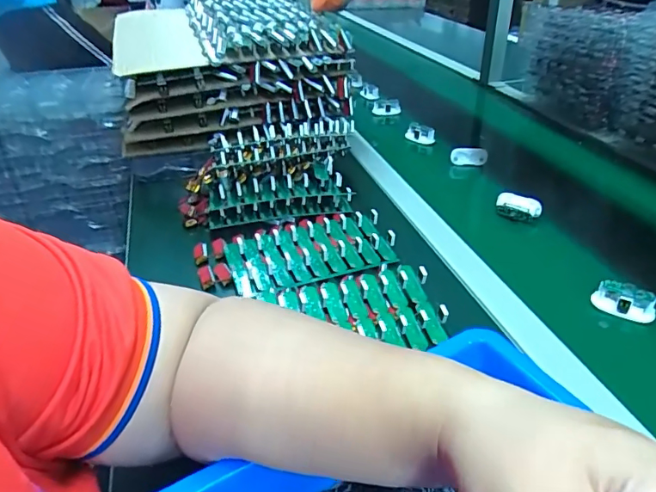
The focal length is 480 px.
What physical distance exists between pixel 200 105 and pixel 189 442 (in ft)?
1.794

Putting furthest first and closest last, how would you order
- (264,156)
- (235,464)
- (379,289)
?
(264,156) > (379,289) > (235,464)

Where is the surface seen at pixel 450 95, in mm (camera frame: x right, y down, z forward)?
(333, -411, 1288)

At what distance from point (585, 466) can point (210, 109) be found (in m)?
0.695

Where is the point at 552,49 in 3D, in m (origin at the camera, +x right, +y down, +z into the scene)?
(0.468, -0.410, 0.971)

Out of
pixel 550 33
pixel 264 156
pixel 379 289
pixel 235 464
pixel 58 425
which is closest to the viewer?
pixel 58 425

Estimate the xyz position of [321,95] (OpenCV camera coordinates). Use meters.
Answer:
(-0.010, -0.233, 0.751)

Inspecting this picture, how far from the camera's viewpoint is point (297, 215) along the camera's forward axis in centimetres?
63.9

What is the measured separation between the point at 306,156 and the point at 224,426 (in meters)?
0.452

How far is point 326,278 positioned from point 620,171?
21.94 inches

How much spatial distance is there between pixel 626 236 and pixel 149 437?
773 mm

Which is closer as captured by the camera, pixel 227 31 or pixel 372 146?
pixel 227 31

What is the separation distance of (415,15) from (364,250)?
2094 mm

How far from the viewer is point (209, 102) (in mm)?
723

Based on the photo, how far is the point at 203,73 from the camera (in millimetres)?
685

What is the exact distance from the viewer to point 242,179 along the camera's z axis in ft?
2.127

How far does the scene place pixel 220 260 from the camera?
0.579 m

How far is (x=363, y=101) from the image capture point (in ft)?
3.701

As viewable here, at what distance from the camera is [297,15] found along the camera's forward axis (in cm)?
78.0

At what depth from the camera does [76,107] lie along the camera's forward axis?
1.099 meters

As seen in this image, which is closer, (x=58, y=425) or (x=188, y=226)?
(x=58, y=425)

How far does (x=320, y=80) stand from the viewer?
0.740 meters

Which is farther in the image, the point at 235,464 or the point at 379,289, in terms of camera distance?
the point at 379,289
